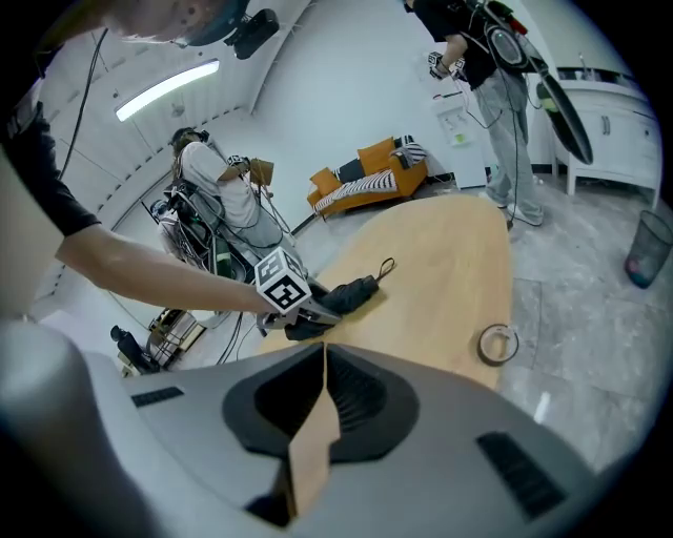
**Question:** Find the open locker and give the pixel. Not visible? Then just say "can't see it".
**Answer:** can't see it

**Question:** Locate the orange sofa with one point. Not visible? Then just say "can't see it".
**Answer:** <368, 173>

